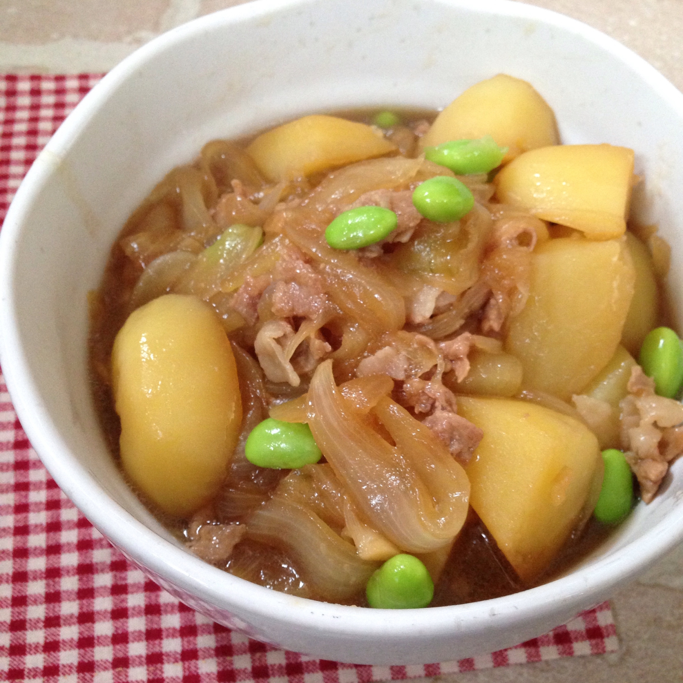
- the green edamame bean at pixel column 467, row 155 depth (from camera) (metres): 0.233
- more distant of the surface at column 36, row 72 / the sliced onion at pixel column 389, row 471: surface at column 36, row 72
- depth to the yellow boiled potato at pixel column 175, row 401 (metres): 0.210
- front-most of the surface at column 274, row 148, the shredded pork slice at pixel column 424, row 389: shredded pork slice at pixel column 424, row 389
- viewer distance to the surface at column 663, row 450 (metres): 0.217
